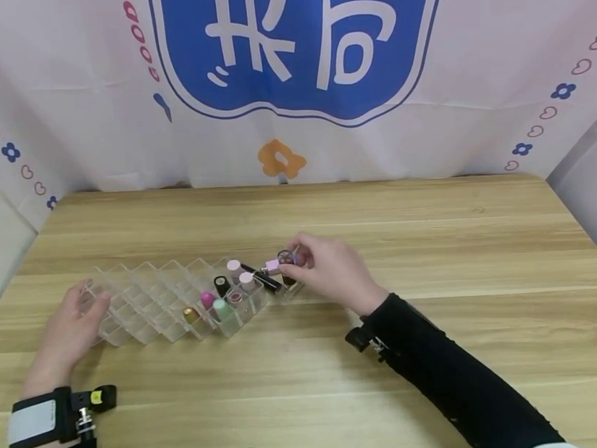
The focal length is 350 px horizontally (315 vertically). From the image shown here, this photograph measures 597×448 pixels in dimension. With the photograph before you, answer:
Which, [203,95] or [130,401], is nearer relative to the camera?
[130,401]

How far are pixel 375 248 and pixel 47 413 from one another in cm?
48.8

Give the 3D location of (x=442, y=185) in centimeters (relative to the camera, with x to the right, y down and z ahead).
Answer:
(30.2, -9.0, 72.5)

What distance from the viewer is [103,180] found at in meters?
0.69

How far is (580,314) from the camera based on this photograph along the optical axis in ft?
1.72

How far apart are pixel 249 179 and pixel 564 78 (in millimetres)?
596

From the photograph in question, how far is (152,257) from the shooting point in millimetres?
592

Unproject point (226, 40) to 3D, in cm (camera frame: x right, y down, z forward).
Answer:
(-9.8, -27.9, 47.6)

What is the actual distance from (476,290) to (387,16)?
0.47 metres

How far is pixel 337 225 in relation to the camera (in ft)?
2.10

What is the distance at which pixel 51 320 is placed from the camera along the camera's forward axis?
443mm

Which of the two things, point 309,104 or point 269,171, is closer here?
point 309,104

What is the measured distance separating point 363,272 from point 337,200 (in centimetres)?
28.9

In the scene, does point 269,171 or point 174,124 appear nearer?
point 174,124

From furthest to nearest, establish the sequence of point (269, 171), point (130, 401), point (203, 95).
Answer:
point (269, 171), point (203, 95), point (130, 401)

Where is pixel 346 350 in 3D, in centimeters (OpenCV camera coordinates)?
(6.8, 19.8, 49.2)

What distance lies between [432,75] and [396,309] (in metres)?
0.42

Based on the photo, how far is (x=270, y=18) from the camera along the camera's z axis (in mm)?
426

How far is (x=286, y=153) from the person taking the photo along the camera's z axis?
65.3cm

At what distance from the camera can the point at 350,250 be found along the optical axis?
44.4cm

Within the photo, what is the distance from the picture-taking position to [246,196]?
0.70 metres

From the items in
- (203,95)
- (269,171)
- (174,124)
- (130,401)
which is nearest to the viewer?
(130,401)

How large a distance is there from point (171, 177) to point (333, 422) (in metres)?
0.56
